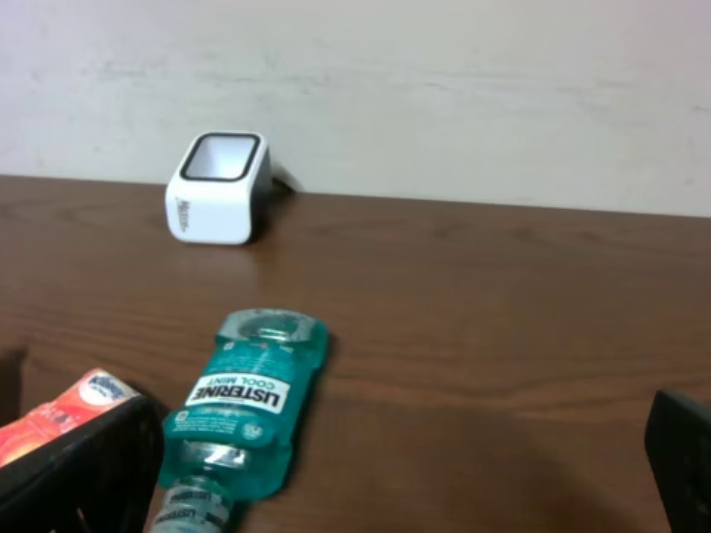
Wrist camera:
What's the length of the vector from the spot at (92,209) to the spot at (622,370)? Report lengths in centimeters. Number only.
59.0
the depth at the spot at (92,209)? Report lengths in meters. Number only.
0.599
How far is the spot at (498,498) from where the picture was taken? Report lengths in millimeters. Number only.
256
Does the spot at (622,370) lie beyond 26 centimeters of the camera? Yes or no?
yes
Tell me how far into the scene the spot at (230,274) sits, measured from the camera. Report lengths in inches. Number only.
18.2
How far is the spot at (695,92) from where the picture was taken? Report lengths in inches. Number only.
19.2
